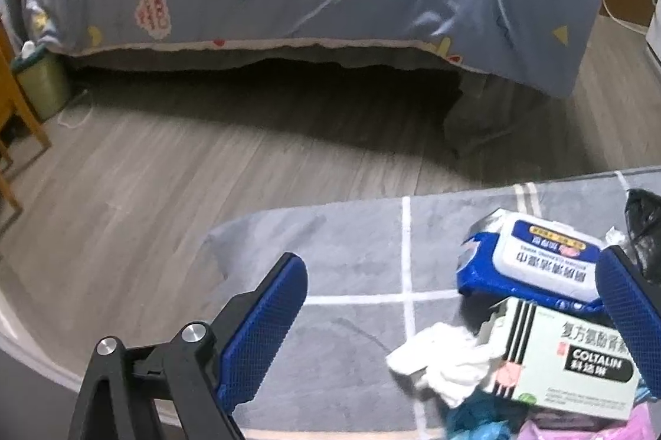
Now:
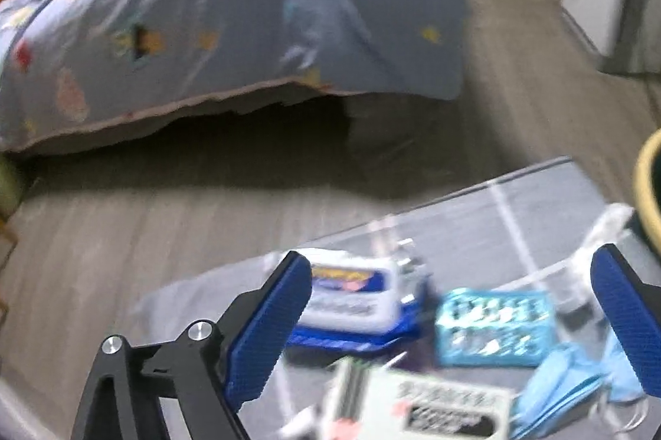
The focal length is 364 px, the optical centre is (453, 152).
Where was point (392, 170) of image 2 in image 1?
[484, 155]
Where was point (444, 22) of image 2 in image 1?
[575, 26]
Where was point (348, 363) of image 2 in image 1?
[515, 302]
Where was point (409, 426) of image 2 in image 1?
[568, 366]
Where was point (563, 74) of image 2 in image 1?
[643, 103]
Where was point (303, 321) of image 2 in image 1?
[457, 263]
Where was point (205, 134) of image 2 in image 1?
[288, 82]
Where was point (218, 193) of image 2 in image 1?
[298, 141]
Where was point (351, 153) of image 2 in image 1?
[447, 130]
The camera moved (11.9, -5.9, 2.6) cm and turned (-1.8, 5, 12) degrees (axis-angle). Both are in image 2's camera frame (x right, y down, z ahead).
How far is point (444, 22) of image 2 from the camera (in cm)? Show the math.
Match in image 1: (575, 26)
Lens distortion: too large to triangulate
Estimated depth ≈ 53.6 cm
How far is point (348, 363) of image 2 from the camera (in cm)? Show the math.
Match in image 1: (515, 302)
Lens distortion: too large to triangulate
Estimated depth ≈ 21.5 cm
